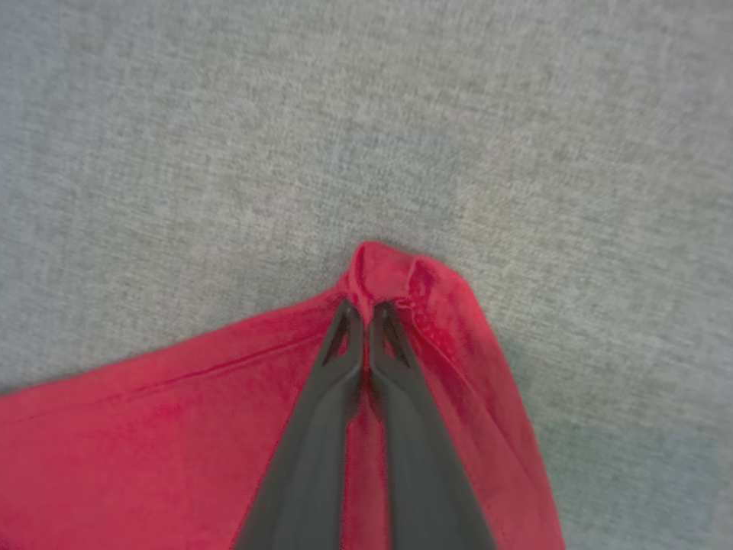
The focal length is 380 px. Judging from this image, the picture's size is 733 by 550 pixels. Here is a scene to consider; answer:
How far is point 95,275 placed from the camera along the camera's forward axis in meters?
0.100

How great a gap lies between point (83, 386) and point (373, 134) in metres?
0.109

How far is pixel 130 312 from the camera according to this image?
0.331ft

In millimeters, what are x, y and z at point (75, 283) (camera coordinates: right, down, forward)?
(-82, 2, 101)

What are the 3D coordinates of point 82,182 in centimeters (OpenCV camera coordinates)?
(-7.6, -2.5, 9.5)

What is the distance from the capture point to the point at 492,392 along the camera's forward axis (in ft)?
0.310

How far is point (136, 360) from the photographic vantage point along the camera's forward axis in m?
0.102

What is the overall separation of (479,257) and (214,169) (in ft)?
0.227

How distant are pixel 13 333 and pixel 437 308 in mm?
126

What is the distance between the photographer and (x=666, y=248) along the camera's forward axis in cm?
8.9

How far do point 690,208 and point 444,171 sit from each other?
0.187ft

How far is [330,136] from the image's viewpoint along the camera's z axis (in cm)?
8.9

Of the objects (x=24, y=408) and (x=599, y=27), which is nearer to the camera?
(x=599, y=27)

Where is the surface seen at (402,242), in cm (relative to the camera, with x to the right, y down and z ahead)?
(0.9, -0.8, 9.2)

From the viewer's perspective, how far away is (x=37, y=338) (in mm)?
106

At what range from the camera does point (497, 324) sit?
0.309 ft

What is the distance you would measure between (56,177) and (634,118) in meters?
0.145

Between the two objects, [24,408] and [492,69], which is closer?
[492,69]

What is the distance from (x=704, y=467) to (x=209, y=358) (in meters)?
0.134

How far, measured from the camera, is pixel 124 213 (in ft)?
0.315
